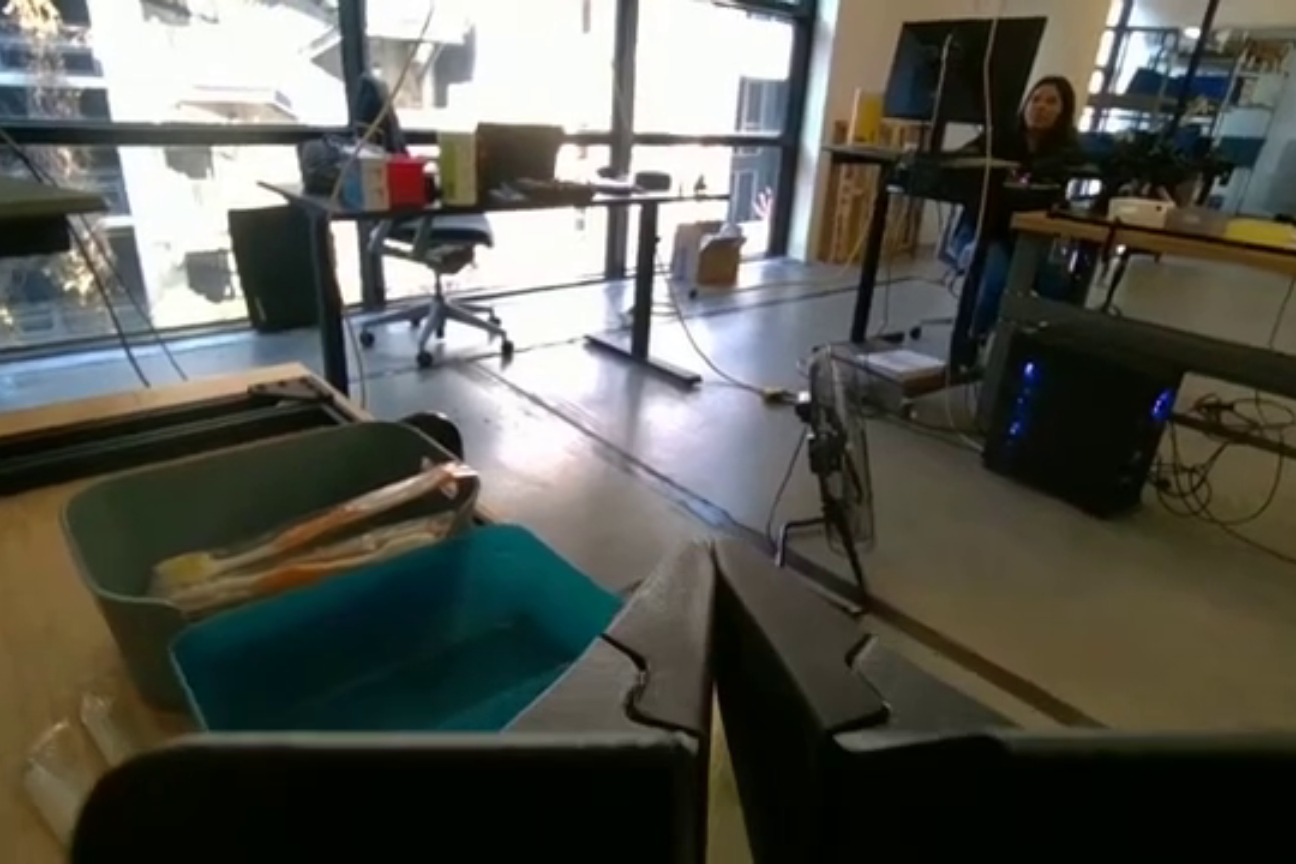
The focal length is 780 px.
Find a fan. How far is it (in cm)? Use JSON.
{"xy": [831, 399], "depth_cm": 193.0}
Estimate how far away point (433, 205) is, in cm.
224.6
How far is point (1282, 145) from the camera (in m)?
4.023
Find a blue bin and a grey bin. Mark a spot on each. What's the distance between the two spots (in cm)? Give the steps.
Blue bin: pixel (426, 644), depth ≈ 43.8 cm
Grey bin: pixel (164, 512), depth ≈ 45.9 cm
Offset across the image ≈ 17.8 cm
Depth offset = 45.9 - 43.8 = 2.1 cm
Straight-line distance = sqrt(offset across the image^2 + depth offset^2) = sqrt(17.8^2 + 2.1^2) = 17.9 cm
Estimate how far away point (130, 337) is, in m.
3.185
